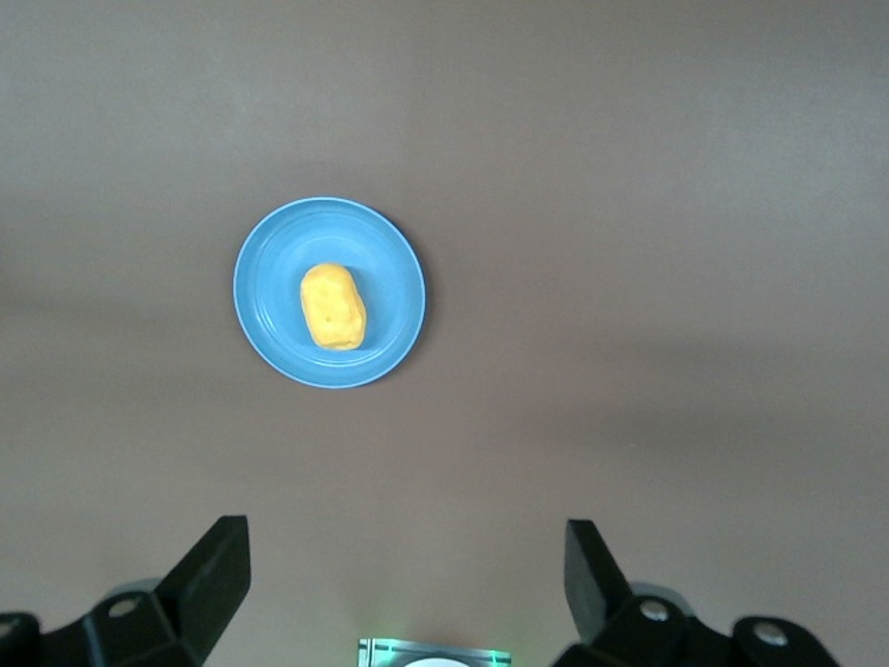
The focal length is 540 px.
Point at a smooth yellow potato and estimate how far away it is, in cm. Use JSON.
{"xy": [335, 311], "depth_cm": 52.7}
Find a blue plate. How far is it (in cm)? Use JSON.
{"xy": [316, 229], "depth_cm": 55.2}
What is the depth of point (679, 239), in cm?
54.6
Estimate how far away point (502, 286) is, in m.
0.565
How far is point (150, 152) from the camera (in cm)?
54.6
